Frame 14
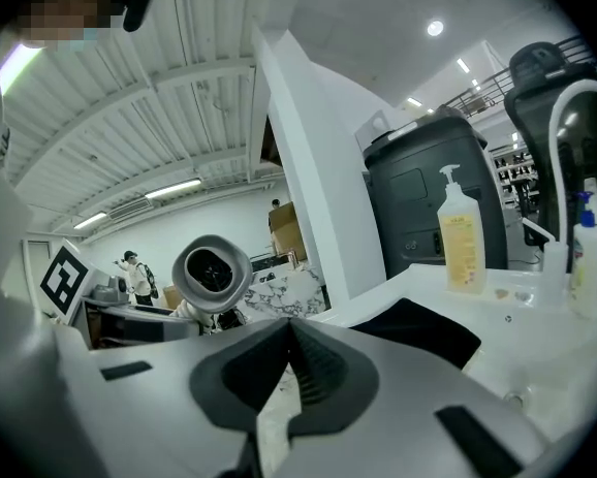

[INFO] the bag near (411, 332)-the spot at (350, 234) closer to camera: bag near (411, 332)
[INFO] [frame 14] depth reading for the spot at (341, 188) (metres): 0.660
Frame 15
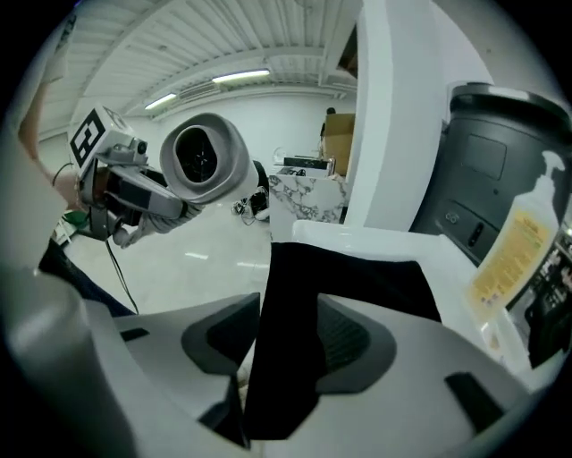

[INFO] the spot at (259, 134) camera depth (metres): 3.341
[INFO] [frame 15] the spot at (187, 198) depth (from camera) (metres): 0.086
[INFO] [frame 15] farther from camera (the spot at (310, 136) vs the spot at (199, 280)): spot at (310, 136)
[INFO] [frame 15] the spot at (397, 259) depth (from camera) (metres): 0.246
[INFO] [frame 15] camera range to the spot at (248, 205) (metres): 2.106
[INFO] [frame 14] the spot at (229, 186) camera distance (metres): 3.771
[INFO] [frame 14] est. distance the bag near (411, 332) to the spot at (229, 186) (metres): 4.359
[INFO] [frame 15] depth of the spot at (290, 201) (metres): 0.818
